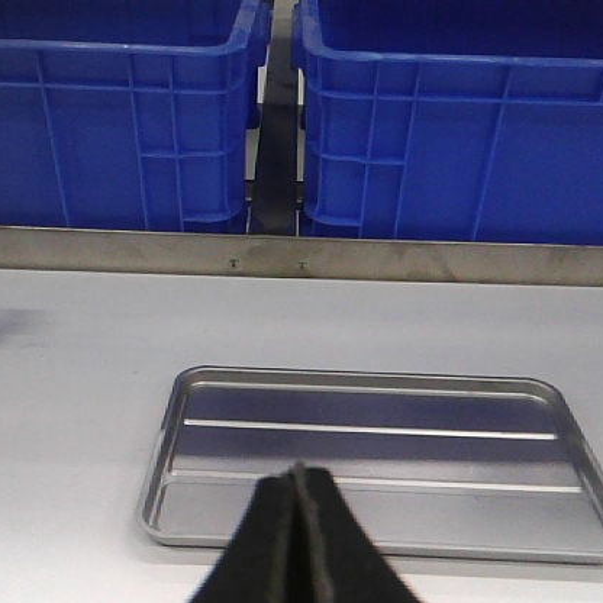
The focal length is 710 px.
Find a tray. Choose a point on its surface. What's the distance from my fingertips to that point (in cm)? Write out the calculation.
Where the fingertips would meet: pixel (301, 527), depth ≈ 11.7 cm
Tray: pixel (452, 467), depth ≈ 38.9 cm
Ahead = object depth − fingertip depth = 38.9 − 11.7 = 27.2 cm
Right of the fingertips ≈ 9.0 cm
Down from the fingertips ≈ 4.2 cm
Total distance = √(ahead² + right² + down²) = √(27.2² + 9.0² + 4.2²) = 29.0 cm
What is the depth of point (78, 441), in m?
0.403
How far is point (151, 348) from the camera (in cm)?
49.3
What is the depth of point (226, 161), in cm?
55.6
